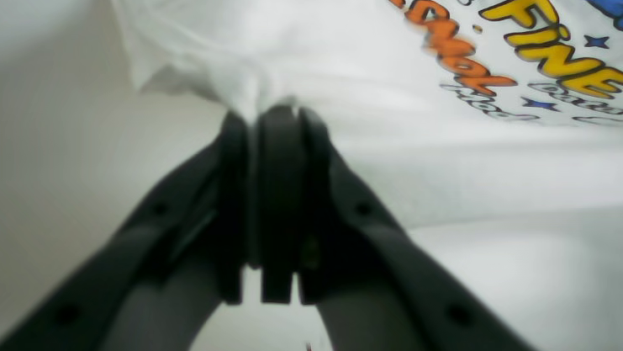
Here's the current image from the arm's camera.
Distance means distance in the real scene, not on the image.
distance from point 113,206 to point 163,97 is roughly 9.4 cm
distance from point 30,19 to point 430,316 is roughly 39.0 cm
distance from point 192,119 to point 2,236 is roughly 15.1 cm
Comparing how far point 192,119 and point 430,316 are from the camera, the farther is point 192,119.
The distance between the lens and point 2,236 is 28.0 cm.
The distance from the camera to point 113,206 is 30.6 cm.
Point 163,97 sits 34.5 cm from the camera.
